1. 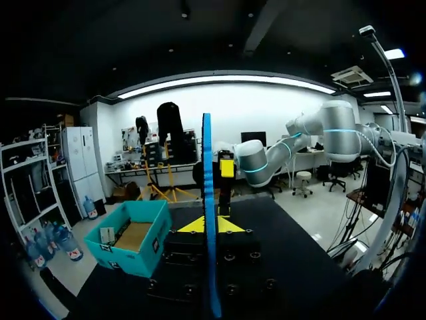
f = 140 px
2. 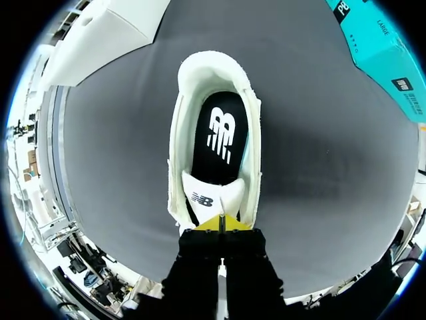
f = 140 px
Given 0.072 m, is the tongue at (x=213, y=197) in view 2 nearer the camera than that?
No
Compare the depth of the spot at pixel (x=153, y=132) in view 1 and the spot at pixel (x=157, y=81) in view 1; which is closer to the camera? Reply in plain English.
The spot at pixel (x=157, y=81) in view 1, by the look of it.
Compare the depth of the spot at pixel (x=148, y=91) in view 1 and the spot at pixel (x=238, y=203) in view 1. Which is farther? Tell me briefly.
The spot at pixel (x=148, y=91) in view 1, it's more distant.
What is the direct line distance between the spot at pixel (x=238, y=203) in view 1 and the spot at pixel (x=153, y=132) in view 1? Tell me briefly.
That's roughly 2.81 m.
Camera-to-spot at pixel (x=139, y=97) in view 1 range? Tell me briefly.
Somewhere near 2.95 m.
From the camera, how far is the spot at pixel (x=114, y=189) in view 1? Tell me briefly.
About 2.94 m from the camera.
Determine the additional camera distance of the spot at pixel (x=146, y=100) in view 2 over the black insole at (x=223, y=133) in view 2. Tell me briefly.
I'd say 0.04 m.
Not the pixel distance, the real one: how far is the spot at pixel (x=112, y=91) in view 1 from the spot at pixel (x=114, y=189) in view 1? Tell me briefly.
Somewhere around 2.48 m.
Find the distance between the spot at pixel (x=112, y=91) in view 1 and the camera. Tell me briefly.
2.48 m, roughly.
